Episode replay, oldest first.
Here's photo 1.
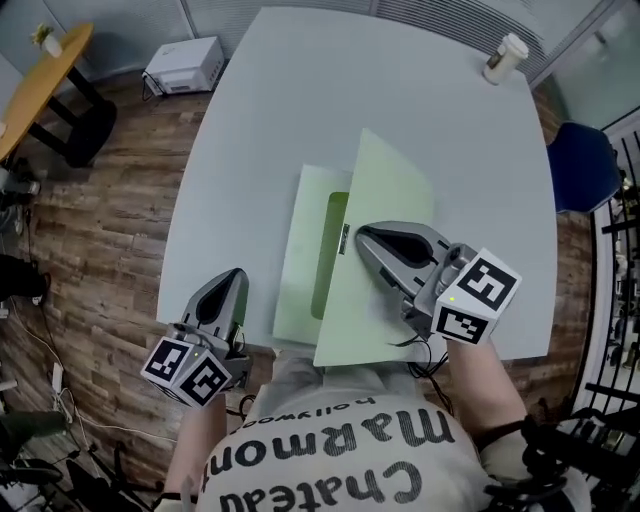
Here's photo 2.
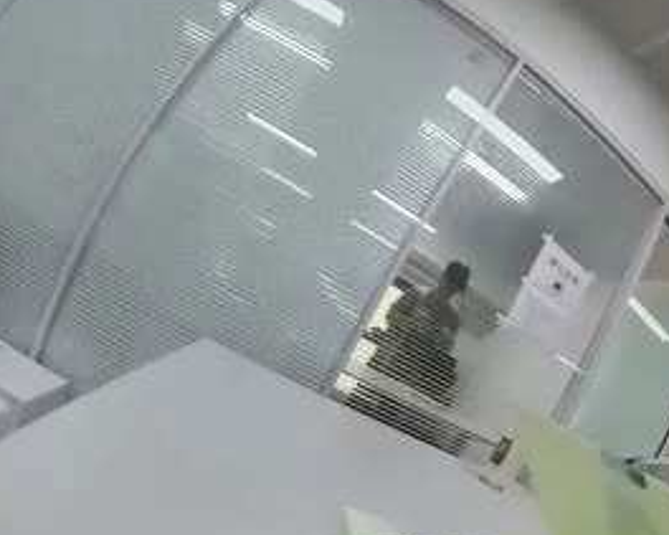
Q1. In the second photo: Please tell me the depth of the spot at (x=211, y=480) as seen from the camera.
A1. 0.30 m, roughly.

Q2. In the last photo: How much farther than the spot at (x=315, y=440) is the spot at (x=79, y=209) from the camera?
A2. The spot at (x=79, y=209) sits 0.78 m further back.

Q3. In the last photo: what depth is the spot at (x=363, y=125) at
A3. The camera is 1.47 m from the spot at (x=363, y=125).

